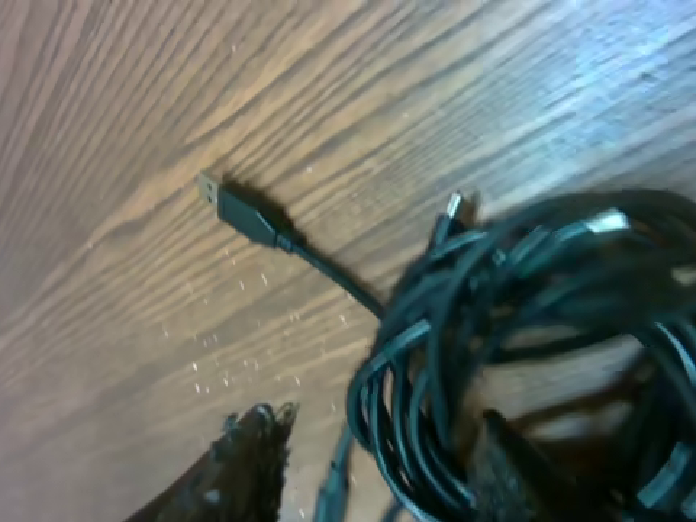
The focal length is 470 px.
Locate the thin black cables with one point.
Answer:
(550, 268)

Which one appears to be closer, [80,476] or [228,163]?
[228,163]

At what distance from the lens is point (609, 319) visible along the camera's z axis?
0.107 m

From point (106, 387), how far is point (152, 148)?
0.454 feet

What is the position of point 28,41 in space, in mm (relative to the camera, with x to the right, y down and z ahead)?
(-161, -111, 249)

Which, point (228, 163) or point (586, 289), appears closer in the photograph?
point (586, 289)

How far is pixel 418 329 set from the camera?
0.432 ft

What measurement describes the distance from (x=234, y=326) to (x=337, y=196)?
3.08 inches

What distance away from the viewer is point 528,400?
14.2cm

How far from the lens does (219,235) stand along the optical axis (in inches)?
7.88

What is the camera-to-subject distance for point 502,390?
14.6 centimetres

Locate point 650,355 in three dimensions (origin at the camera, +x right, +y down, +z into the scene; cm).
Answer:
(8.2, 2.6, 12.1)

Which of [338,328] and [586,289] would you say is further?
[338,328]

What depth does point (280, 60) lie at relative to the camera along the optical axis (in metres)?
0.169

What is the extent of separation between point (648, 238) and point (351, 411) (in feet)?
0.330

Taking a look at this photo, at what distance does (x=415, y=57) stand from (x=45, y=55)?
202 millimetres

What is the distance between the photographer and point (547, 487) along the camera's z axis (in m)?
0.061

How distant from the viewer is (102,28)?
21.7 cm
